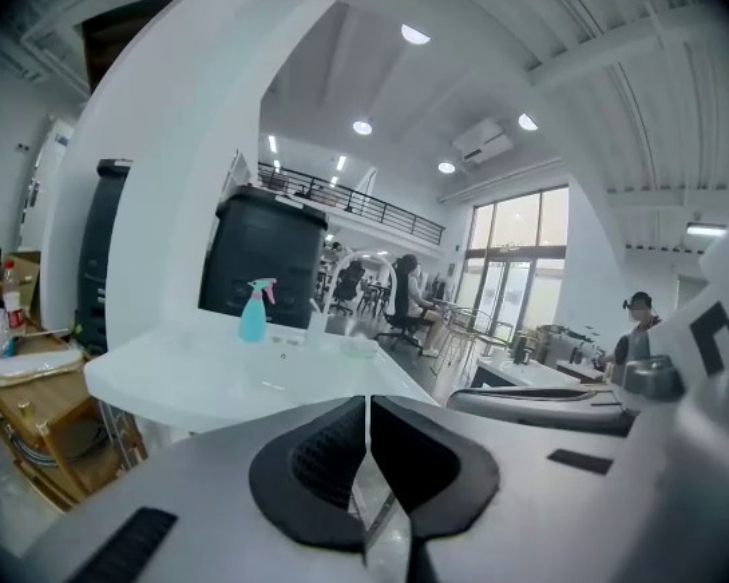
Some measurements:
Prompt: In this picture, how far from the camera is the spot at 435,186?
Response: 641.2 centimeters

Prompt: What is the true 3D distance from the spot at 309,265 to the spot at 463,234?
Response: 655.7 centimeters

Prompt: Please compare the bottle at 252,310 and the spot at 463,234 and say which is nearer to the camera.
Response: the bottle at 252,310

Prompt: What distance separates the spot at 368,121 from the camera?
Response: 438.6 centimeters

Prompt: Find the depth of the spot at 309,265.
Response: 102.9 centimeters

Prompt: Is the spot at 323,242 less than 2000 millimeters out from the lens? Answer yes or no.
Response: yes

